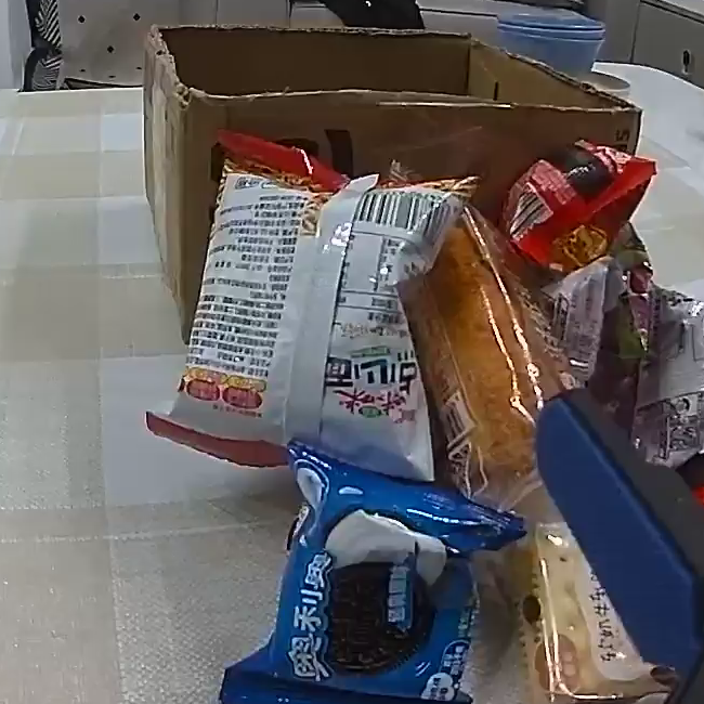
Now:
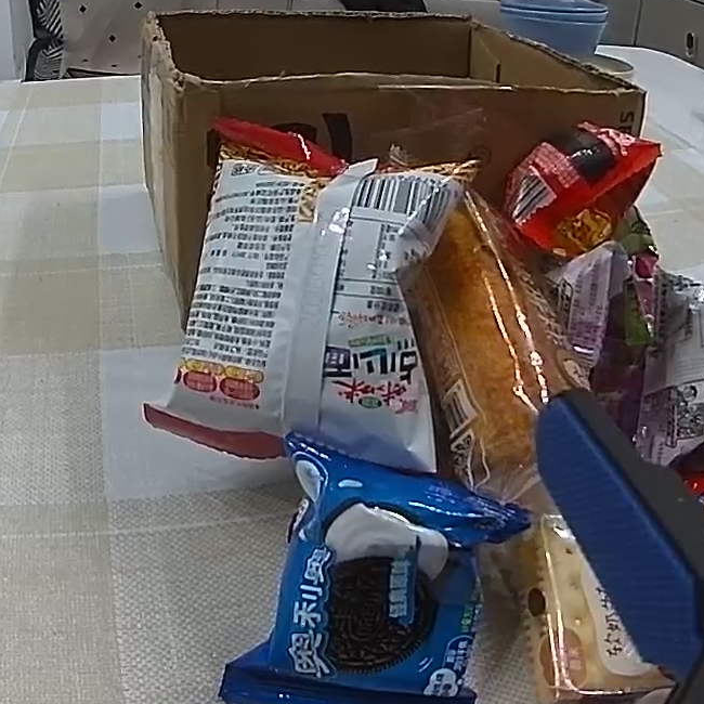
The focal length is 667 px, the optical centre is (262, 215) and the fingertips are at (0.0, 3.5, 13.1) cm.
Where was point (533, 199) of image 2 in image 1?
[530, 216]
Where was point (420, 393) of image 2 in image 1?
[419, 404]
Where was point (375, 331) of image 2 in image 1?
[376, 343]
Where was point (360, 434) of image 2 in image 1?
[360, 443]
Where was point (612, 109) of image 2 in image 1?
[608, 127]
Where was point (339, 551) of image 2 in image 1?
[339, 557]
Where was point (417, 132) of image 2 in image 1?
[417, 148]
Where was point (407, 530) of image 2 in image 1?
[406, 536]
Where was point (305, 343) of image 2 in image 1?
[307, 354]
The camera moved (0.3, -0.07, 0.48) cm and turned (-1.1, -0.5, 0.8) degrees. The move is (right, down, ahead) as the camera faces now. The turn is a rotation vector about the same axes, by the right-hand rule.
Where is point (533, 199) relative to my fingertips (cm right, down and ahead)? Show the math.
Match in image 1: (530, 216)
Lens distortion: too large to triangulate
Depth by eye: about 25.2 cm
Right of the camera: about 10.9 cm
Down from the camera: about -0.6 cm
From the fingertips = (right, down, depth) - fingertips = (10.9, -0.6, 25.2) - (0.0, 3.5, 13.1) = (10.9, -4.1, 12.1) cm
If I closed now, would that point be between the fingertips? no
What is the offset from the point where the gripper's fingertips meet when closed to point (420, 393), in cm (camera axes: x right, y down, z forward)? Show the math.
Match in image 1: (419, 404)
Lens distortion: small
Corrected for the turn = (419, 404) rotated by (1.1, 0.5, -0.8) degrees = (427, 388)
Disparity in x = 427 - 420 = 7 px, too small to triangulate
Depth by eye: about 20.7 cm
Right of the camera: about 5.1 cm
Down from the camera: about 5.8 cm
From the fingertips = (right, down, depth) - fingertips = (5.1, 5.8, 20.7) - (0.0, 3.5, 13.1) = (5.1, 2.3, 7.6) cm
If I closed now, would that point be between the fingertips? no
